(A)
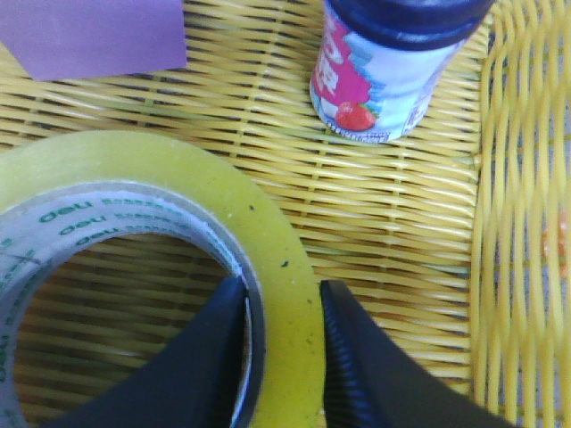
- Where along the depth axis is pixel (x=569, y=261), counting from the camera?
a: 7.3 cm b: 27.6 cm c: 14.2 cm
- c: 14.2 cm
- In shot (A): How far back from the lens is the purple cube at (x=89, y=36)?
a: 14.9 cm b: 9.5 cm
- a: 14.9 cm
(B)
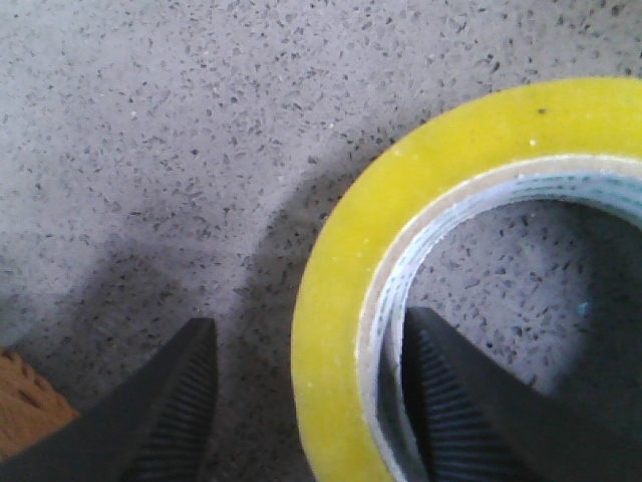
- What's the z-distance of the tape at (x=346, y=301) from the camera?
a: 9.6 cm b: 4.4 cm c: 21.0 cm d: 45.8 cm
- a: 9.6 cm
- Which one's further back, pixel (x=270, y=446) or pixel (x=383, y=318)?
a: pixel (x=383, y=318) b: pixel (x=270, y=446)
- b: pixel (x=270, y=446)
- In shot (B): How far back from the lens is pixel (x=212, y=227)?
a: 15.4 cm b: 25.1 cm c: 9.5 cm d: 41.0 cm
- a: 15.4 cm
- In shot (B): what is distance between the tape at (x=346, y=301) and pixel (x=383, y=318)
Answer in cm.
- 0.9 cm
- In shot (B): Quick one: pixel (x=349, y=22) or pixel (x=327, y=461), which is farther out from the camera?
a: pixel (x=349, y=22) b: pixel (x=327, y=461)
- a: pixel (x=349, y=22)
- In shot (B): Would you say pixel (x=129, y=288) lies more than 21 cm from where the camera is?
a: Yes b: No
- b: No
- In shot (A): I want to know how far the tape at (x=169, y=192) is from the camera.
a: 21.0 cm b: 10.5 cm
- b: 10.5 cm
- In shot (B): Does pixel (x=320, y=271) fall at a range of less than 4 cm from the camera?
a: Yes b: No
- b: No
